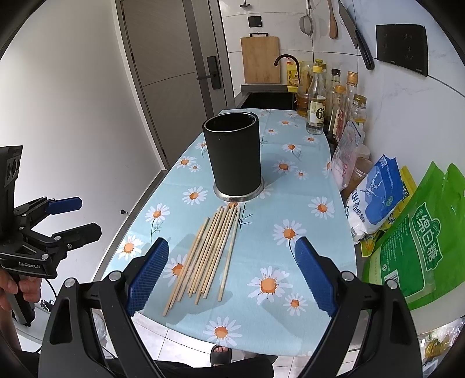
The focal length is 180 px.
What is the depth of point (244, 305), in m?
0.23
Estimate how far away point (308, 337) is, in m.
0.18
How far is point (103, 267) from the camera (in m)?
1.20
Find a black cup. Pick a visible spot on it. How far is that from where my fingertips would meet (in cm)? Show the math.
Where the fingertips would meet: at (232, 242), depth ≈ 12.9 cm
Black cup: at (231, 134), depth ≈ 28.8 cm
Ahead = object depth − fingertip depth = 28.8 − 12.9 = 15.9 cm
Right of the fingertips ≈ 0.1 cm
Down from the fingertips ≈ -13.5 cm
Straight-line distance = √(ahead² + right² + down²) = √(15.9² + 0.1² + (-13.5)²) = 20.9 cm
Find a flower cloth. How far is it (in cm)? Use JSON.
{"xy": [268, 311], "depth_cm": 22.0}
